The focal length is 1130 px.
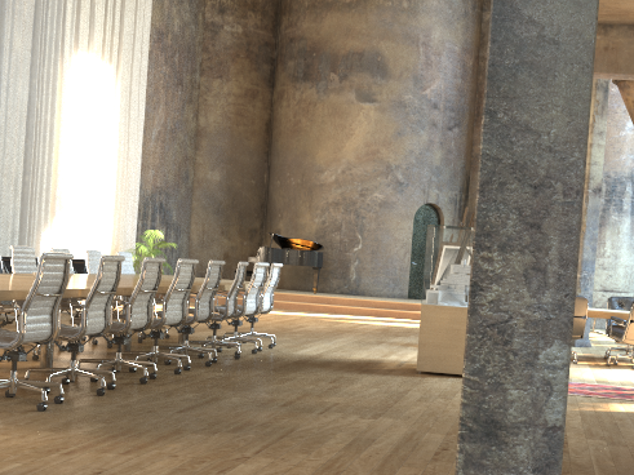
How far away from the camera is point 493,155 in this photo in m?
4.81

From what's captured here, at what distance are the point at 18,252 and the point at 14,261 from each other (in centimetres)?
12

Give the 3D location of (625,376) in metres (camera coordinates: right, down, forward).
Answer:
(3.61, 1.62, 13.09)

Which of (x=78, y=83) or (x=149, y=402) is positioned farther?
(x=78, y=83)

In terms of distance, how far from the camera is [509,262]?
15.7 ft

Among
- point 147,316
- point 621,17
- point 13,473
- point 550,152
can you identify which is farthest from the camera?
point 621,17

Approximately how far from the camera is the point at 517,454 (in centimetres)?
474

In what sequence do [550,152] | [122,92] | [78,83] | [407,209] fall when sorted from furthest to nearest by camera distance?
[407,209] → [122,92] → [78,83] → [550,152]

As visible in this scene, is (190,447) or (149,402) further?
(149,402)

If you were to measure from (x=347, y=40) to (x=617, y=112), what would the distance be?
6.36 metres

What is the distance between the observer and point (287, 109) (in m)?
27.6

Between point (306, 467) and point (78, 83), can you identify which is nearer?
point (306, 467)

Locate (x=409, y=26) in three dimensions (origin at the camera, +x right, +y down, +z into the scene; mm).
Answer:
(2153, -4848, 26442)

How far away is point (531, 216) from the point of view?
477 cm

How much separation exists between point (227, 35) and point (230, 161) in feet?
9.88

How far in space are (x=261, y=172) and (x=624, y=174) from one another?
29.0 ft

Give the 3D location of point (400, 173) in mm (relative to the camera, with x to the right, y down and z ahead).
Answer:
(1952, -1469, 26387)

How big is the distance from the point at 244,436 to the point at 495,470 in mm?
2386

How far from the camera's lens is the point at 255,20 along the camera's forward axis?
28.1 metres

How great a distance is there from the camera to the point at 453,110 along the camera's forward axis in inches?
1064

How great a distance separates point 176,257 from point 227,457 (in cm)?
2059

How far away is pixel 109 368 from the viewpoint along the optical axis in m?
10.1

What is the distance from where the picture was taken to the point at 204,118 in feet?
90.1
